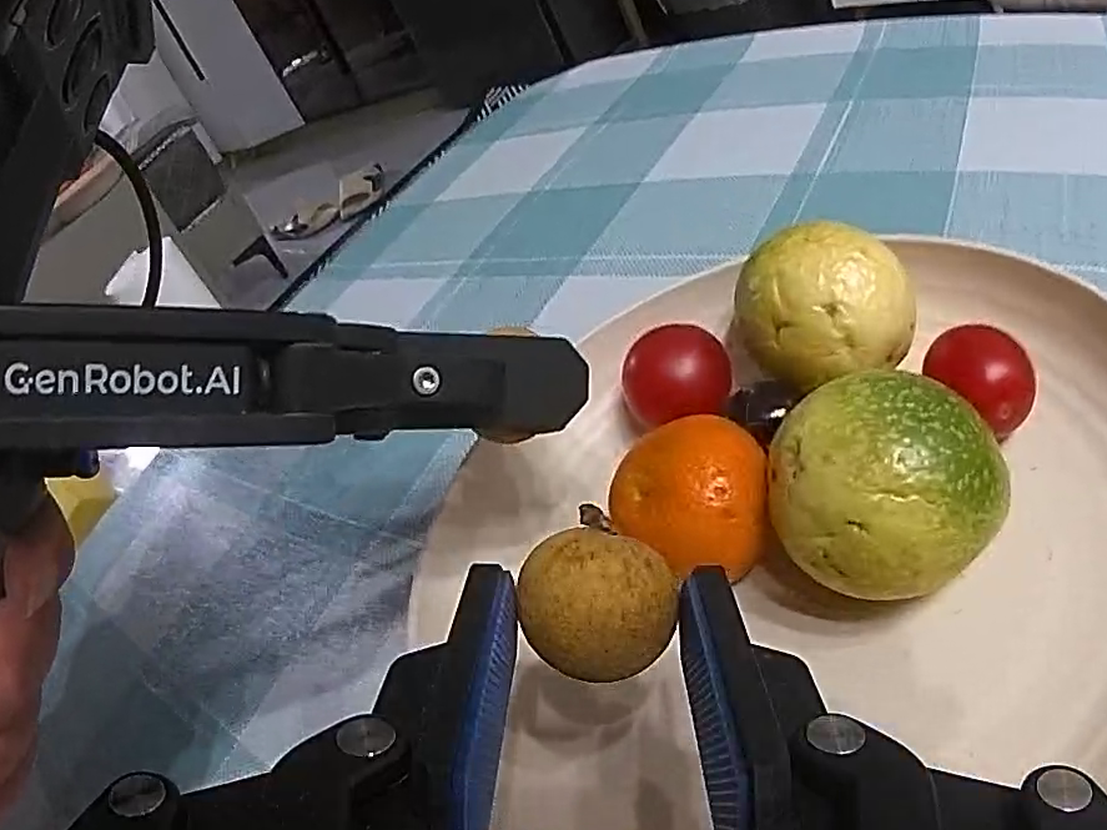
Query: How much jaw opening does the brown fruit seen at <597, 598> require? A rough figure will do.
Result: 1 in
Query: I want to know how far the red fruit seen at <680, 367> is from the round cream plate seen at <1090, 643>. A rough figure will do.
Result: 5 in
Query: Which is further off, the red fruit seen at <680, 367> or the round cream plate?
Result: the red fruit
